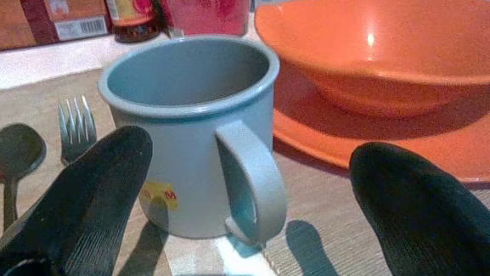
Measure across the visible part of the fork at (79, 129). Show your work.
Physical span ≈ 2.8 cm
Edges: (59, 131), (95, 128)
Span in pixels = √((95 − 59)² + (131 − 128)²) = 36 px
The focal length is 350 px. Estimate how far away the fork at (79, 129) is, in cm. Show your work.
Distance = focal length × physical span / span in pixels = 350 × 2.8 / 36 = 27.2 cm
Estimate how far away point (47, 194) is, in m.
0.069
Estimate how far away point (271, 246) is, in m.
0.171
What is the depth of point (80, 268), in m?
0.063
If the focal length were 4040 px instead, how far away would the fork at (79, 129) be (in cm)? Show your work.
Distance = focal length × physical span / span in pixels = 4040 × 2.8 / 36 = 314.2 cm
